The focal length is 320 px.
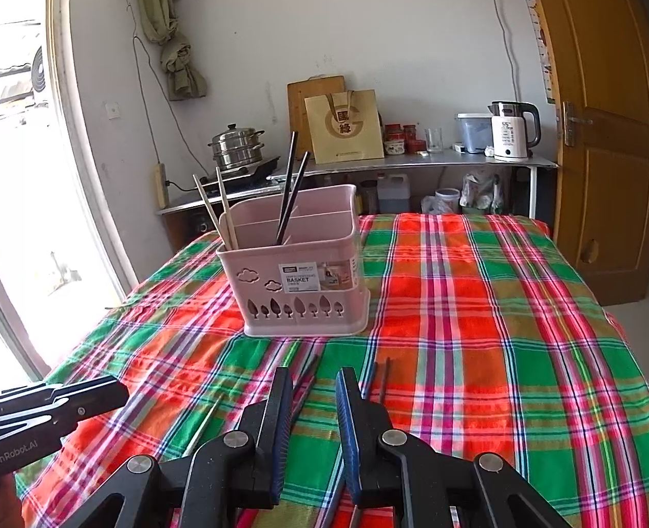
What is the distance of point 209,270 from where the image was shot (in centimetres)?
55.3

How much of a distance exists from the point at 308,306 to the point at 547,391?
0.825ft

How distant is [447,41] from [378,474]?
68.66 inches

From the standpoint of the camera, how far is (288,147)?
164.9 centimetres

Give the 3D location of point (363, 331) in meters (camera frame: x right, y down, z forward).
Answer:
(0.043, 0.072, 0.333)

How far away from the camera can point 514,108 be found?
3.045 feet

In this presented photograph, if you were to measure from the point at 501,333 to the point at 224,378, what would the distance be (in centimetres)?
28.9

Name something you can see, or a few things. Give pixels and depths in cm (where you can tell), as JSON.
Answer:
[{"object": "counter", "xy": [416, 162], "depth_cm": 113.7}, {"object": "window", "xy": [0, 159]}, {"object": "steamer pot", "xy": [236, 146], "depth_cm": 139.8}, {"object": "wooden door", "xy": [600, 123]}]

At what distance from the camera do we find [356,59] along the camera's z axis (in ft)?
4.496

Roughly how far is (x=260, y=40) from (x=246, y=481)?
1900mm

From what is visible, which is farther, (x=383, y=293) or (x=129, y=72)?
(x=129, y=72)

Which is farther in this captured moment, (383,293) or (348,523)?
(383,293)

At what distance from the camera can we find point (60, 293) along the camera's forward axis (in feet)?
8.734

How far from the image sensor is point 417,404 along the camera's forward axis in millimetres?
233

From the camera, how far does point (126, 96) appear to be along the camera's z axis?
1181 mm

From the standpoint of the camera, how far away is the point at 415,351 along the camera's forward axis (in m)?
0.288

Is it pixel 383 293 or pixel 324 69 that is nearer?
pixel 383 293

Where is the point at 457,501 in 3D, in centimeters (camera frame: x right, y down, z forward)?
(3.5, 5.8, 5.8)
